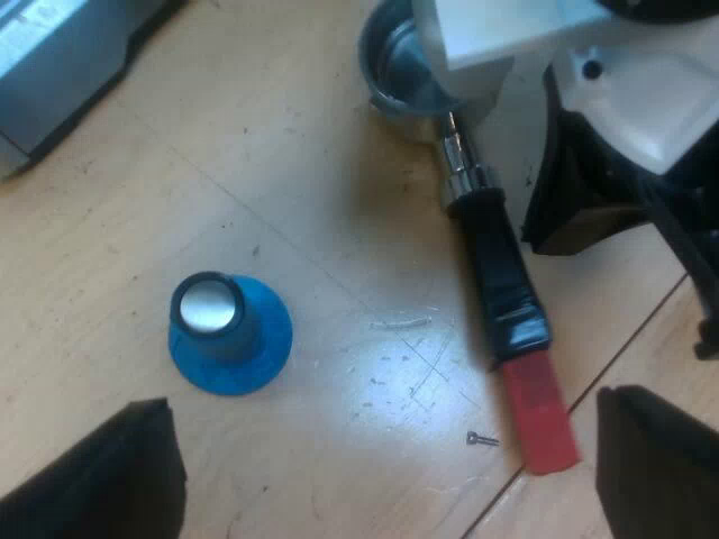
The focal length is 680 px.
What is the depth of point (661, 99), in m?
0.175
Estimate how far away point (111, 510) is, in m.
0.092
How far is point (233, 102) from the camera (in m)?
0.312
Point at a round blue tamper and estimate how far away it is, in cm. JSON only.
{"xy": [230, 325], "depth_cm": 22.4}
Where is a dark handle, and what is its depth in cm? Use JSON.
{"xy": [515, 319], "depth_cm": 27.7}
